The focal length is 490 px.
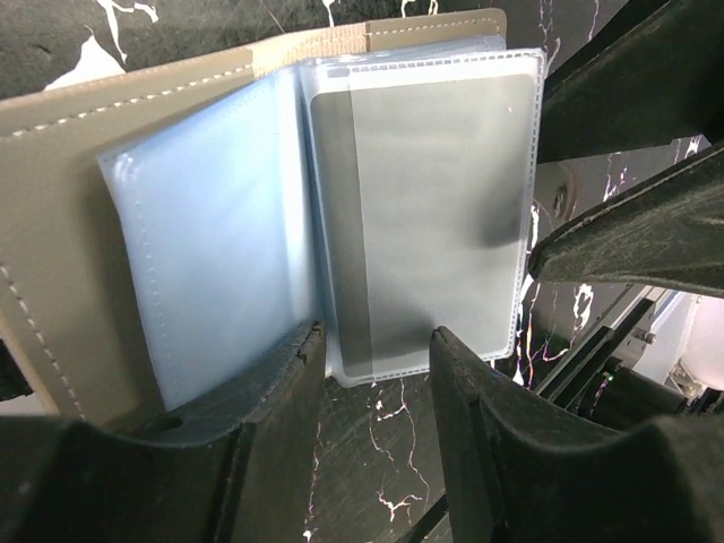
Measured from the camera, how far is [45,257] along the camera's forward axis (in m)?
0.091

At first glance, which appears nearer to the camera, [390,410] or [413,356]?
[413,356]

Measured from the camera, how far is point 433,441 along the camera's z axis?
239 millimetres

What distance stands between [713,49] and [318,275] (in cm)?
12.5

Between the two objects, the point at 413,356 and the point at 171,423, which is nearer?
the point at 171,423

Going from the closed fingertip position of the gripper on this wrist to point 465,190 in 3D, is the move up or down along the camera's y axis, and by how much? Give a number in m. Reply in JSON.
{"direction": "up", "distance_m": 0.040}

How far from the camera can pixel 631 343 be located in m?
0.411

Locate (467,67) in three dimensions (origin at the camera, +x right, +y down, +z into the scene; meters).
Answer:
(0.025, -0.048, 0.114)

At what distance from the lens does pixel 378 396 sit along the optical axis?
19.2cm

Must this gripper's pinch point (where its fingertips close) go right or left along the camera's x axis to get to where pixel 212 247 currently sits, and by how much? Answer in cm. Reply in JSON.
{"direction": "left", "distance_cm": 3.5}

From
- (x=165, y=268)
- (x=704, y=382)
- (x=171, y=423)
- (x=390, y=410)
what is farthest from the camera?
(x=704, y=382)

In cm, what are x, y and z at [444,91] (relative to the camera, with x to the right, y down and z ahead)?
(2.0, -4.3, 11.5)

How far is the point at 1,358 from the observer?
0.099 m

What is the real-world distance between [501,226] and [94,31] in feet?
0.339

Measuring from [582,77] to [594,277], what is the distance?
56 millimetres

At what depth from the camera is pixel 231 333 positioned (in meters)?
0.112

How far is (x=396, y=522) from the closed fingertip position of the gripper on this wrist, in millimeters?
142

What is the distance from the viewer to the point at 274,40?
0.112 metres

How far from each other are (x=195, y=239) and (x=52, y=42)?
0.041 m

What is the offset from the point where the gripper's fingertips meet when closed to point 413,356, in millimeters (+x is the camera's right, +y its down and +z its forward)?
(12, 7, 2)

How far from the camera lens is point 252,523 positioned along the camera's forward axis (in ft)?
0.234

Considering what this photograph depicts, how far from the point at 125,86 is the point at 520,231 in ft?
0.335

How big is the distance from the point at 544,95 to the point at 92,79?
0.364ft

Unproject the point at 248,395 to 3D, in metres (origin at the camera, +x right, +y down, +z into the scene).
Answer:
(-0.021, 0.023, 0.090)

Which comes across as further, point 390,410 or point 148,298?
point 390,410

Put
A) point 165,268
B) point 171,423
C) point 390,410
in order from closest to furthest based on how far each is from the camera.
point 171,423
point 165,268
point 390,410

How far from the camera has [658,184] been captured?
0.106 metres
